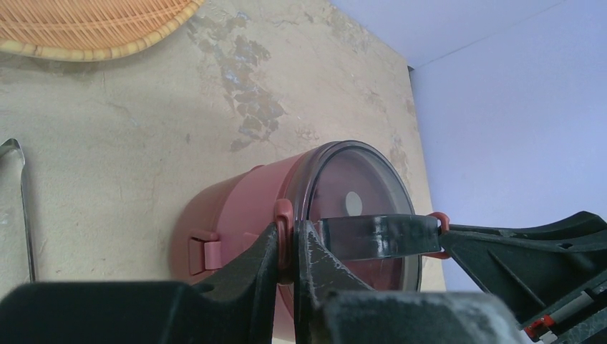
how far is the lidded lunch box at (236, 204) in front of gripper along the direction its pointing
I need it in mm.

approximately 50 mm

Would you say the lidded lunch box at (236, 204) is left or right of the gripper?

left

